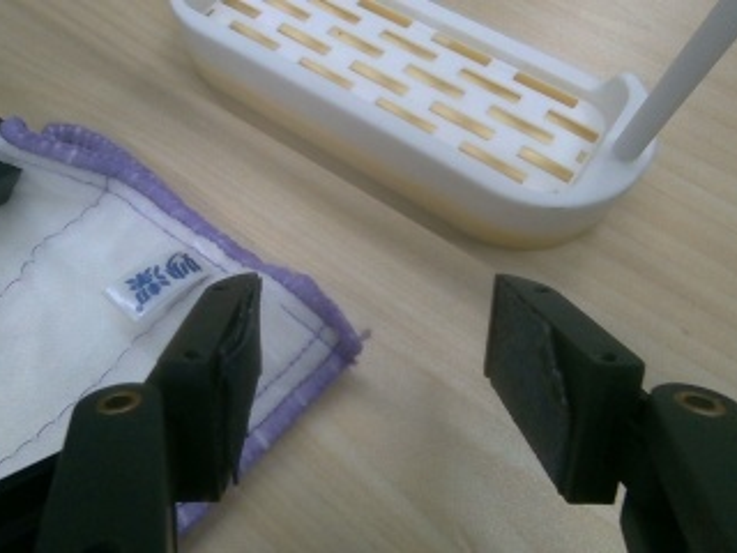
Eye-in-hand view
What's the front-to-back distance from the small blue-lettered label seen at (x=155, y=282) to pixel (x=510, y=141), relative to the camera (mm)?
Relative to the camera, pixel (x=510, y=141) is deeper than the small blue-lettered label seen at (x=155, y=282) by 22 mm.

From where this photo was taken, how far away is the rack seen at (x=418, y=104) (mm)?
Along the camera's viewing axis, the rack seen at (x=418, y=104) is 165 mm out.

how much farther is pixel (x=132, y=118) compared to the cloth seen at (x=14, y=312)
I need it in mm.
The depth offset of pixel (x=132, y=118) relative to the cloth seen at (x=14, y=312) is 35 mm.

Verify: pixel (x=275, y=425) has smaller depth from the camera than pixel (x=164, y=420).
no

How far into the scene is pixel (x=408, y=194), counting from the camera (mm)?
The distance between the camera and pixel (x=408, y=194) comes out to 161 mm.

